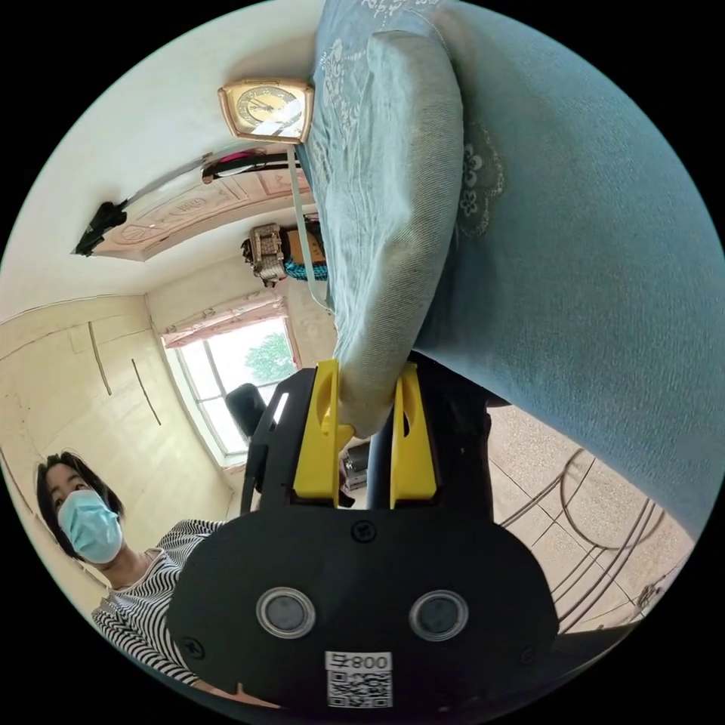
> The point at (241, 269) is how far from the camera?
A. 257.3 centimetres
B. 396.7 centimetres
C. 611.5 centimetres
A.
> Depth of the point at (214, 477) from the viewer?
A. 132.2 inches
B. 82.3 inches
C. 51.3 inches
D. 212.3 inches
A.
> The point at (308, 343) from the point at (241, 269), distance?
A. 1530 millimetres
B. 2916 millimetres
A.
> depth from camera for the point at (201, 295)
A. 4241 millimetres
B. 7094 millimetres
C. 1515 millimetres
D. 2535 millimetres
D.
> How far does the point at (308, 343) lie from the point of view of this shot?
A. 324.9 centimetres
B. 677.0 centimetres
A.
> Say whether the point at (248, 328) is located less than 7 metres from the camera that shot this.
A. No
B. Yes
B.
